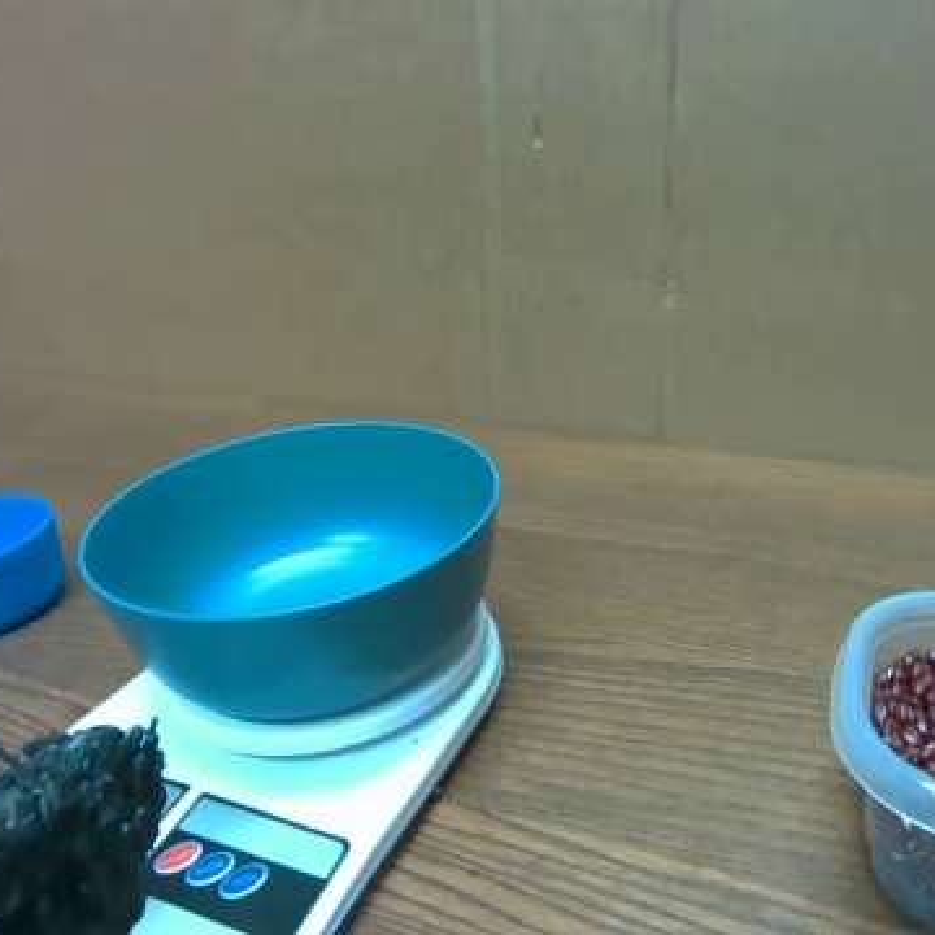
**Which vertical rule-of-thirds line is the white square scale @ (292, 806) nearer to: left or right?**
Left.

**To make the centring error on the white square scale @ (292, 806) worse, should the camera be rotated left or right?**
Right.

